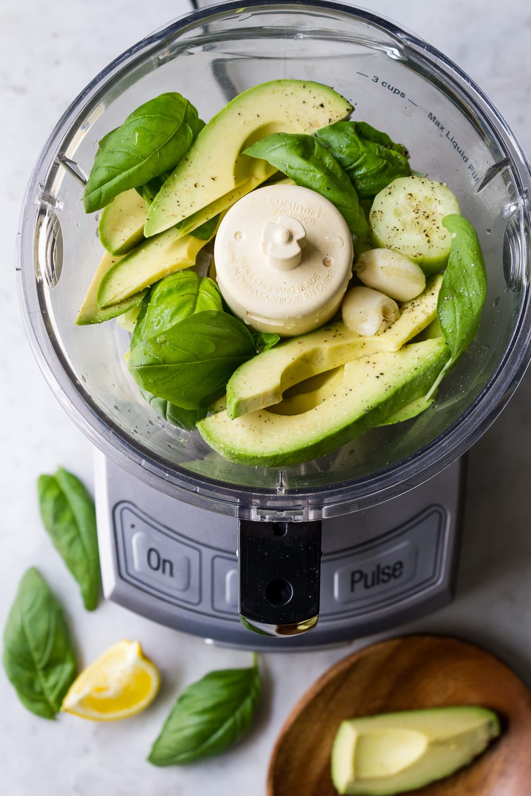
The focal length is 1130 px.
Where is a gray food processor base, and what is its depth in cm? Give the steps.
Position in the image: (204, 560)
Edges: (102, 556), (455, 563)
Span in the image = sqrt((455 - 102)**2 + (563 - 556)**2) = 353 px
Actual span ~ 18.2 cm
Distance = focal length * actual span / span in the image = 1130 * 18.2 / 353 = 58.3 cm
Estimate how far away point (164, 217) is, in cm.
47.4
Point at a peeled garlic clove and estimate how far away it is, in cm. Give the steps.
Position in the image: (391, 274)
Edges: (357, 259), (424, 287)
Span in the image = sqrt((424 - 357)**2 + (287 - 259)**2) = 73 px
Actual span ~ 3.1 cm
Distance = focal length * actual span / span in the image = 1130 * 3.1 / 73 = 48.0 cm
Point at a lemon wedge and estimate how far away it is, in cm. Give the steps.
Position in the image: (114, 684)
Edges: (65, 711), (152, 663)
Span in the image = sqrt((152 - 65)**2 + (711 - 663)**2) = 99 px
Actual span ~ 5.4 cm
Distance = focal length * actual span / span in the image = 1130 * 5.4 / 99 = 61.6 cm
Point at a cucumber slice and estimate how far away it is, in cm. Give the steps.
Position in the image: (414, 221)
Edges: (394, 180), (440, 270)
Span in the image = sqrt((440 - 394)**2 + (270 - 180)**2) = 101 px
Actual span ~ 4.4 cm
Distance = focal length * actual span / span in the image = 1130 * 4.4 / 101 = 49.2 cm
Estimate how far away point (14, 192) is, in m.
0.64
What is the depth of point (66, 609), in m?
0.63
